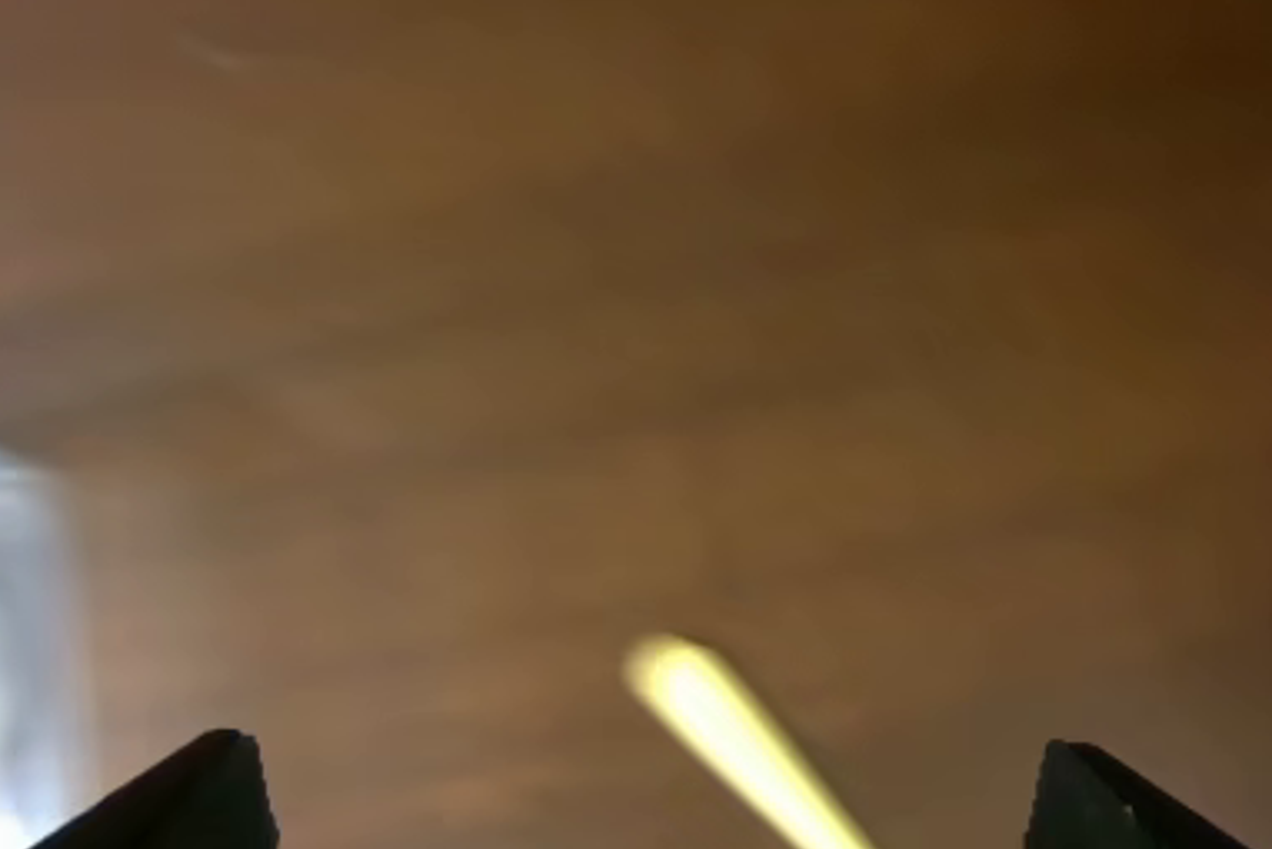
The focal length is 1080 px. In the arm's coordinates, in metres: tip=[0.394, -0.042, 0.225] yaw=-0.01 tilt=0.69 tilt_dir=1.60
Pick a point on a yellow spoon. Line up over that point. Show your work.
Yellow spoon: pixel (740, 750)
Going straight down, the gripper lands at: (669, 717)
Error right in the image ≈ 0.021 m
Error up in the image ≈ -0.009 m
Image right, in the arm's axes = (cos(yaw), sin(yaw)) = (cos(-0.01), sin(-0.01)) = (1.000, -0.010)
Image up, in the arm's axes = (-sin(yaw), cos(yaw)) = (0.010, 1.000)
Move = error right · image right + error up · image up = 0.021 · (1.000, -0.010) + (-0.009) · (0.010, 1.000) = (0.021, -0.009) m
New position = tip + move = (0.394, -0.042) + (0.021, -0.009) = (0.415, -0.051) m
Distance to move = √(0.021² + (-0.009)²) = 0.023 m
Lined up to begin with (within 0.02 m)? 0.023 ≥ 0.02, so no
